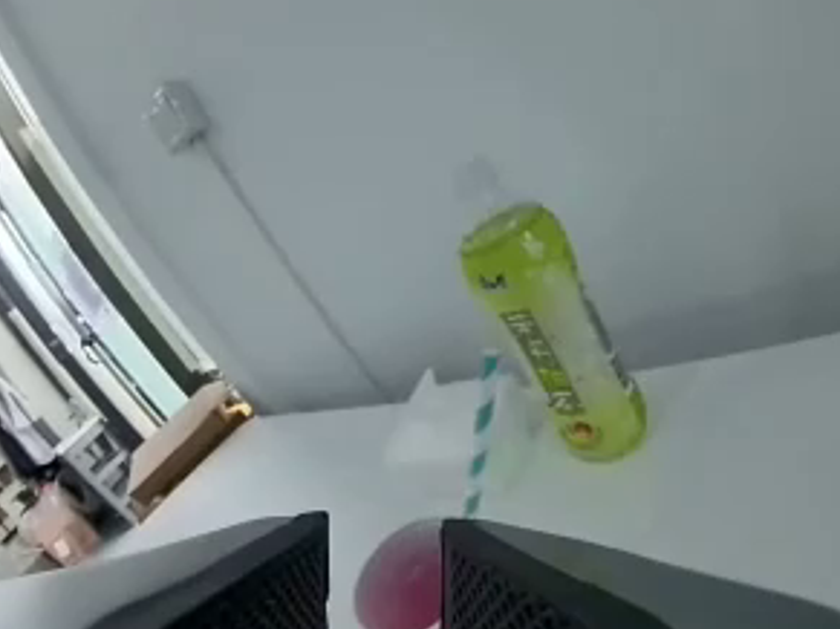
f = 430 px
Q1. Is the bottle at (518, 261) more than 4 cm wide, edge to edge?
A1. yes

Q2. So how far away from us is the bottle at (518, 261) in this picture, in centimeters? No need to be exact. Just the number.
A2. 23

